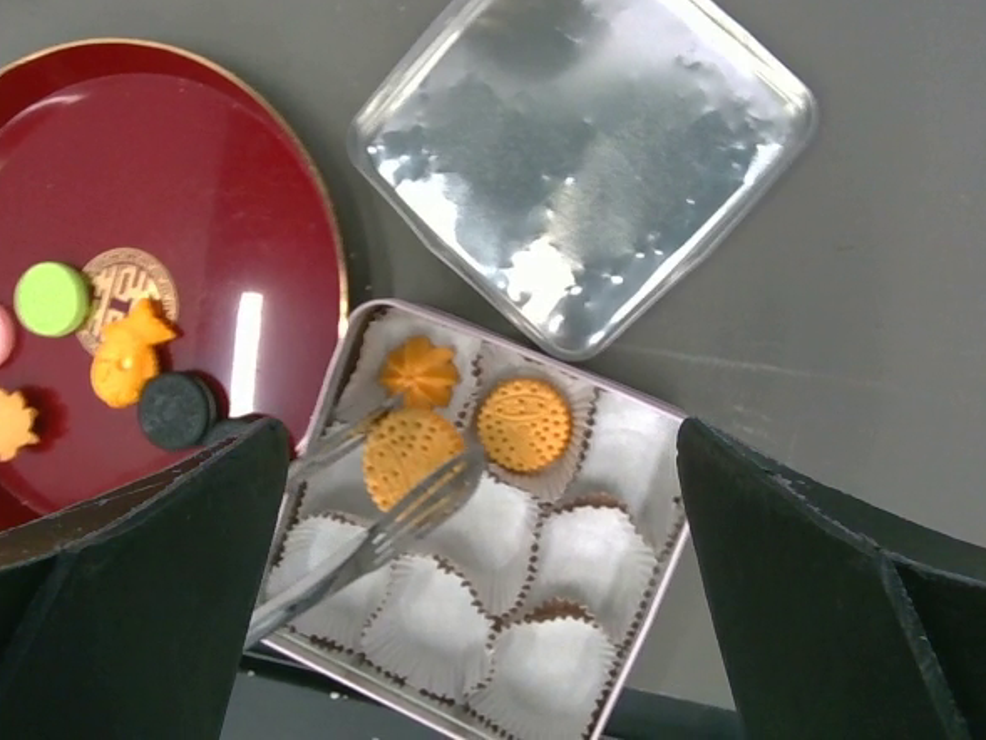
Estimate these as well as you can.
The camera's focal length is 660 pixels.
**Question:** Is the round green cookie less than 20 cm away from the gripper tips or not? True or false?
**Answer:** False.

**Question:** Operator check: the red plate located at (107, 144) left or right of TCP?
**Answer:** Left.

**Question:** The red plate: how far in front of the fingers, along the direction the hand points in cm?
**Answer:** 26.5 cm.

